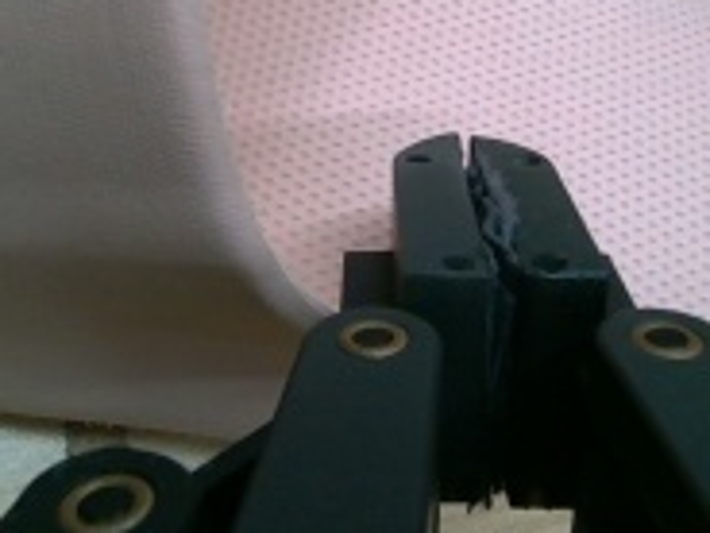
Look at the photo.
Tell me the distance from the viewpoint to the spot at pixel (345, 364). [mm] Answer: about 70 mm
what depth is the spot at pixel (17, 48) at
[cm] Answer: about 7.2 cm
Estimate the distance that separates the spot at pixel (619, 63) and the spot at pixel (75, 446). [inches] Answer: about 3.8 in
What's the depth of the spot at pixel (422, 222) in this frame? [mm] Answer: about 85 mm
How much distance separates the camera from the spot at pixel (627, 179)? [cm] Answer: about 12.0 cm
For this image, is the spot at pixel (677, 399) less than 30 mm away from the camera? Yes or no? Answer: no
